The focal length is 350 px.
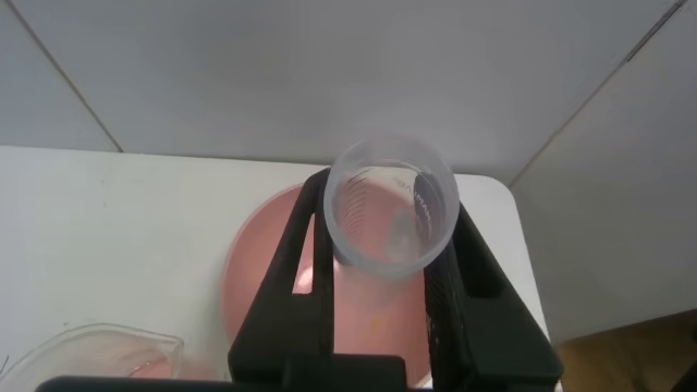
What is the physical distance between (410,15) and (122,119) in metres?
0.25

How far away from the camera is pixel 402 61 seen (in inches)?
9.80

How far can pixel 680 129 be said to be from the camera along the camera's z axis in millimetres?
286

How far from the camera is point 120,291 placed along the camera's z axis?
277 millimetres

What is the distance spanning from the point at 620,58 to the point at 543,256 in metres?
0.33

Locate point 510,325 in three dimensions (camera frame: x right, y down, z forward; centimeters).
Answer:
(3.3, 2.5, 7.1)

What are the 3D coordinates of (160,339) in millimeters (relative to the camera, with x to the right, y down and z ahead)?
(-138, 104, 261)

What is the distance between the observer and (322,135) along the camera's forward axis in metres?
0.32

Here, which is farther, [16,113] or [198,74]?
[16,113]

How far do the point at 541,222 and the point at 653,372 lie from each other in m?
0.92

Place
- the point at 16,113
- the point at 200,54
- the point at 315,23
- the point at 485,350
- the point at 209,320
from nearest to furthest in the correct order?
the point at 485,350 < the point at 315,23 < the point at 200,54 < the point at 209,320 < the point at 16,113

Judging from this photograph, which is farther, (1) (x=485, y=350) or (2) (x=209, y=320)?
(2) (x=209, y=320)

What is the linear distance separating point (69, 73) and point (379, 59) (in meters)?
0.23

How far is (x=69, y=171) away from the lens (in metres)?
0.33

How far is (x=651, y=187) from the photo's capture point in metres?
0.35

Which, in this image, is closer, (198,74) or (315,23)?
(315,23)

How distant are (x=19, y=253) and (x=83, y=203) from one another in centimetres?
5.8

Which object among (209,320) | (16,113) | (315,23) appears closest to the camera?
(315,23)

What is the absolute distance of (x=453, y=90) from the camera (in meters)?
0.27

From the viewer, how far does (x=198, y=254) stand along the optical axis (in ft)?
0.98

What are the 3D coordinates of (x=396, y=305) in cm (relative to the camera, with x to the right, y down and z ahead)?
(3.9, 8.0, 26.8)

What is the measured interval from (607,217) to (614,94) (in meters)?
0.19

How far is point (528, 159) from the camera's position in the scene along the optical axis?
0.35 m
